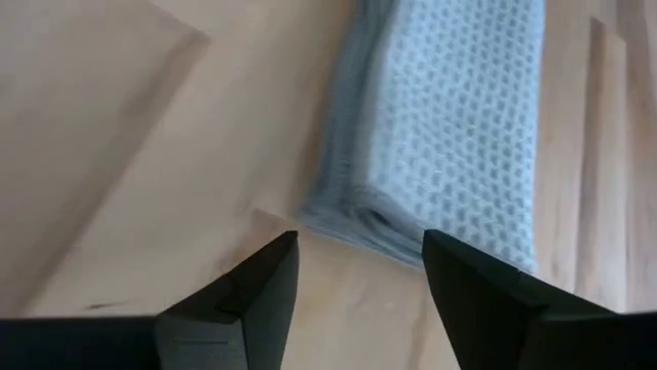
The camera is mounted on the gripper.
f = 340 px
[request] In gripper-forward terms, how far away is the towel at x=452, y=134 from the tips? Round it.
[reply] Looks like 5 cm.
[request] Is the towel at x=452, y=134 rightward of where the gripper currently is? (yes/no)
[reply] Yes.
